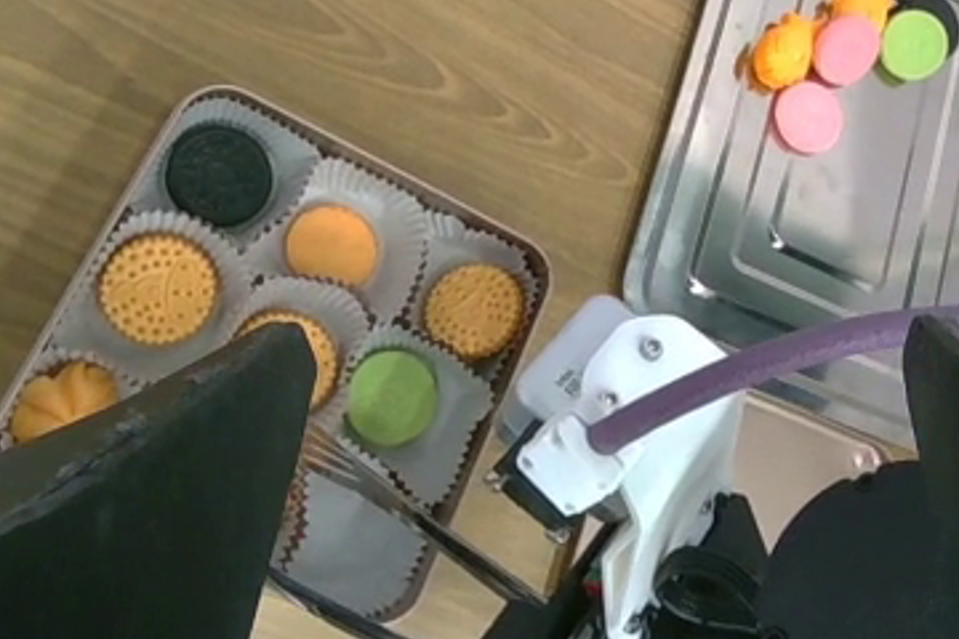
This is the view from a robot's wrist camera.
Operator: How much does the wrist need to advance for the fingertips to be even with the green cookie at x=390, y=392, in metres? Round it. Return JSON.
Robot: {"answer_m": 0.17}
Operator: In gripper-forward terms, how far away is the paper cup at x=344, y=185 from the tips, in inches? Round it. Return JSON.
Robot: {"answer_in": 10}
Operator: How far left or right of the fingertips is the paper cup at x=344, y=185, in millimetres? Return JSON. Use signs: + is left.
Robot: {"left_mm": 126}
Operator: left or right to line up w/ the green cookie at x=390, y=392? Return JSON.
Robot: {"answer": "left"}
